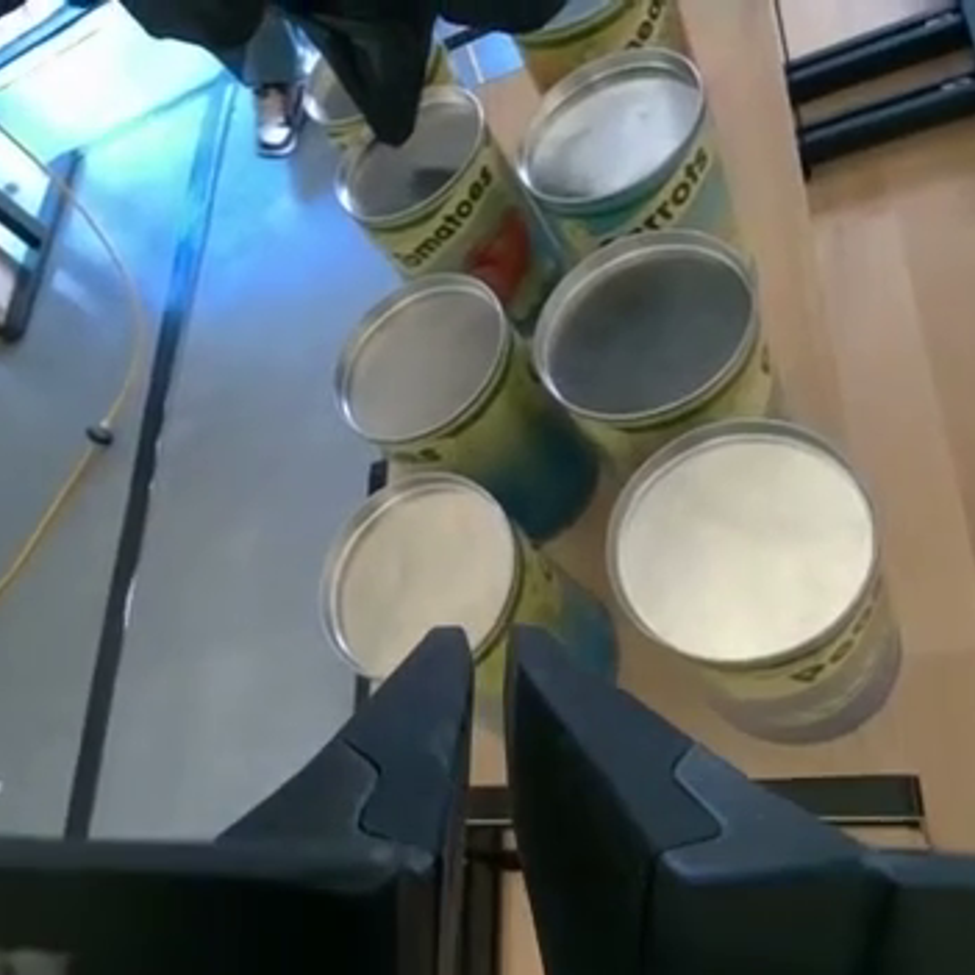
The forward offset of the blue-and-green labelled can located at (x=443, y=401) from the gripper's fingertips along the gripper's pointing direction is twenty centimetres.
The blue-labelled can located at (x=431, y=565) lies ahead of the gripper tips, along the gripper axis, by sixteen centimetres.
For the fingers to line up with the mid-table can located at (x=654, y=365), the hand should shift seven centimetres right.
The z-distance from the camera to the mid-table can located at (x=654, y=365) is twenty-seven centimetres.
